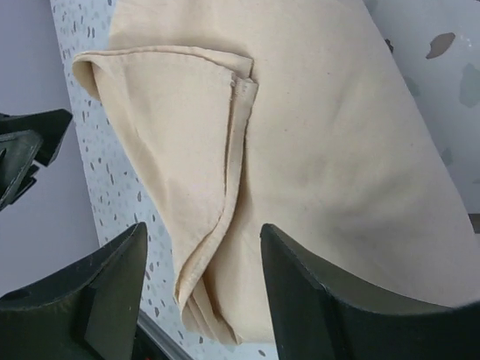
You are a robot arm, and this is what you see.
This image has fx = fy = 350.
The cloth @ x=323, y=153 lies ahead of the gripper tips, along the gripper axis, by 3.1 centimetres.
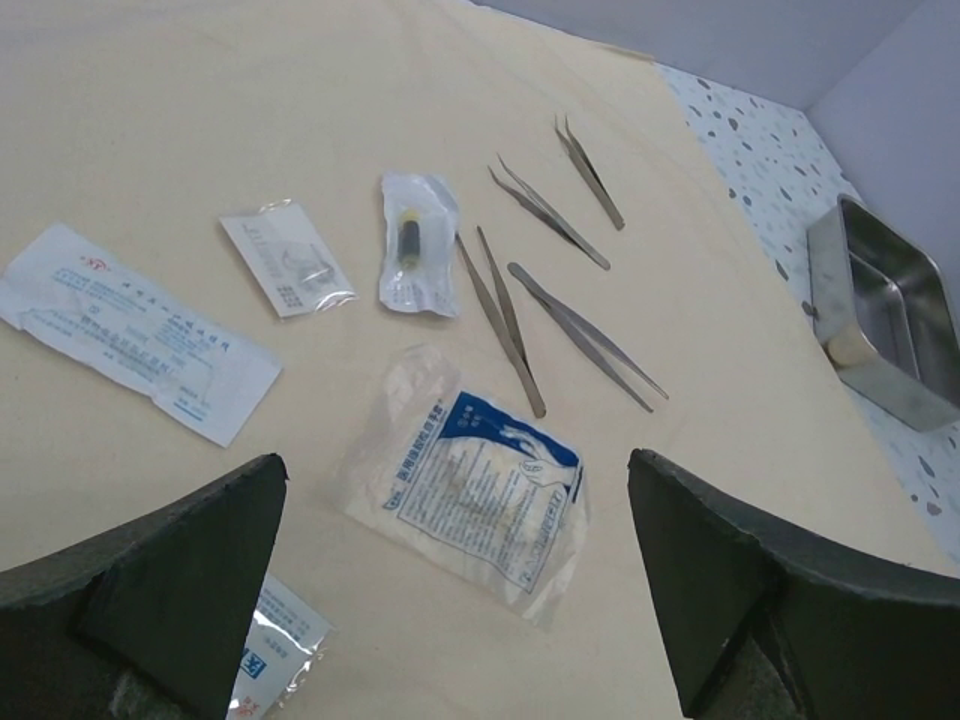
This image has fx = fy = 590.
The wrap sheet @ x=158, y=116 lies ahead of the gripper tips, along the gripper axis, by 23.6 centimetres.
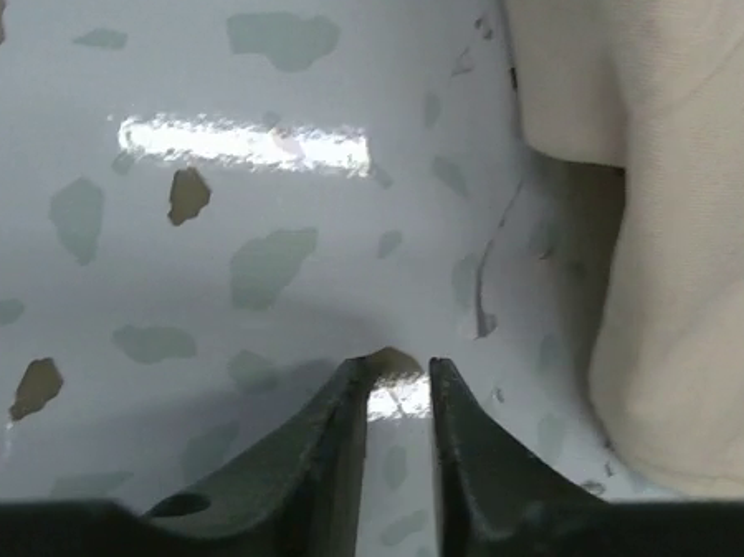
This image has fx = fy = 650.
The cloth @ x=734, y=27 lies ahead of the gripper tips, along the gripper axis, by 3.9 centimetres.
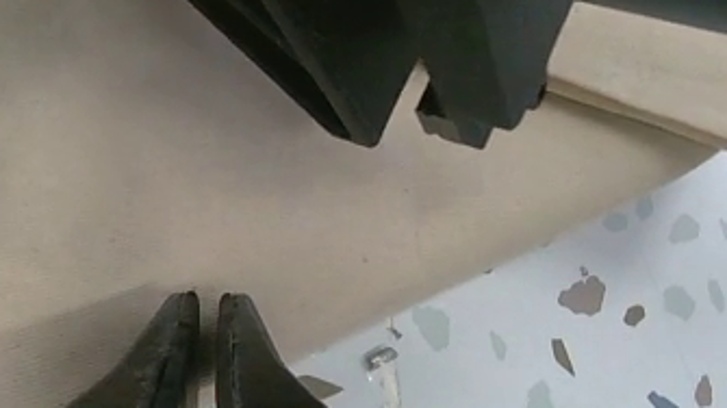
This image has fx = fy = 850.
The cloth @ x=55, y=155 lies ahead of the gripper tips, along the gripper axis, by 2.5 centimetres.
